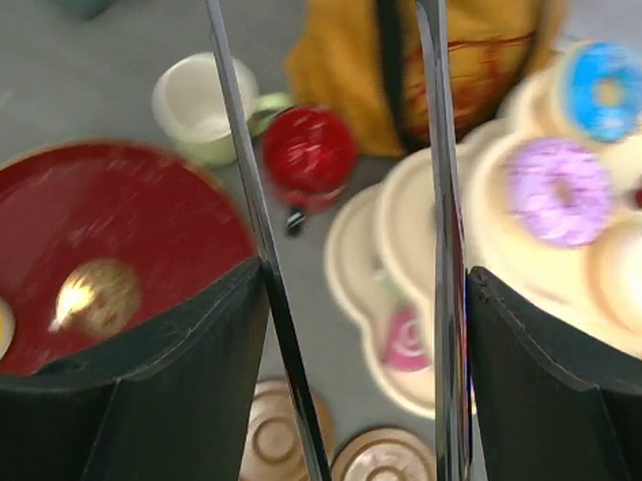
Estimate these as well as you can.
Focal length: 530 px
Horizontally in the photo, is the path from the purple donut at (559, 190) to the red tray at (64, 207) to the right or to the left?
left
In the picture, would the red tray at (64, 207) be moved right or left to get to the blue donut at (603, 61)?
right
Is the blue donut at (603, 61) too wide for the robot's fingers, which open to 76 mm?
No.
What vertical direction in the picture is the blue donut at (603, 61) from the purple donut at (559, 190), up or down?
up
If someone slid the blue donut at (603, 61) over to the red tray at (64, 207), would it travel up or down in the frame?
down
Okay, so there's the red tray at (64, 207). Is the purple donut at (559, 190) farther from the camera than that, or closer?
closer
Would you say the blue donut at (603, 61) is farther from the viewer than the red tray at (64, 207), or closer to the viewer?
closer
